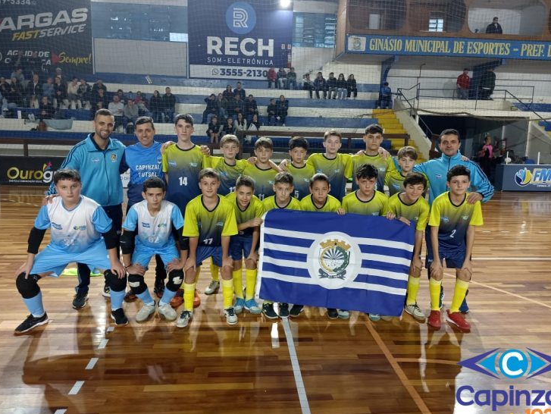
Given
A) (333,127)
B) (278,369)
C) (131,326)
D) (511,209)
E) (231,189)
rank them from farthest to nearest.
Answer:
(333,127) > (511,209) > (231,189) > (131,326) > (278,369)

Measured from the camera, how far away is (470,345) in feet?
11.0

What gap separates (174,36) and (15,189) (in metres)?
9.20

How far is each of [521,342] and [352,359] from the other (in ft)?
4.93

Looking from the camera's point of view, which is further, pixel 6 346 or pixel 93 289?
pixel 93 289

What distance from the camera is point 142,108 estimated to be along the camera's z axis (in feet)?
45.2

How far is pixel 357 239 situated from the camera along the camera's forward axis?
3.56 meters

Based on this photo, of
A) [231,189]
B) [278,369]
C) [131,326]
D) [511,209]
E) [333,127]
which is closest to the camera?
[278,369]

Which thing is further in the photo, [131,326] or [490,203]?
[490,203]

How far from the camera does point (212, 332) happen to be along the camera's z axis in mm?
3463

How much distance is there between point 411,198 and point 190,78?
14612mm

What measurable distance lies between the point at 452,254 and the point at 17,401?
358cm

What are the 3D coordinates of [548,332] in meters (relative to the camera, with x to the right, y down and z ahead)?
(2.41, 1.11, 3.57)

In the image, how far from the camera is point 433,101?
15785 millimetres

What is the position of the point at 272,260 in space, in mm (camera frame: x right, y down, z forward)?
(-27, 484, 3654)

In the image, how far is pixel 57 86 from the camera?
1404 centimetres

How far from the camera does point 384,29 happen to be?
1596cm

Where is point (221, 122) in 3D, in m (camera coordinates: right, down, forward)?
(-1.79, -2.82, 13.36)

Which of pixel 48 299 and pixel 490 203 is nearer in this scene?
pixel 48 299

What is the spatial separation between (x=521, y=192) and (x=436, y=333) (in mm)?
10646

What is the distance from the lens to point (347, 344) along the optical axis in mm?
3325

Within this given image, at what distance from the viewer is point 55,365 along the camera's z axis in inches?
116

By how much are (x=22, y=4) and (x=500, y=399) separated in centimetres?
1852
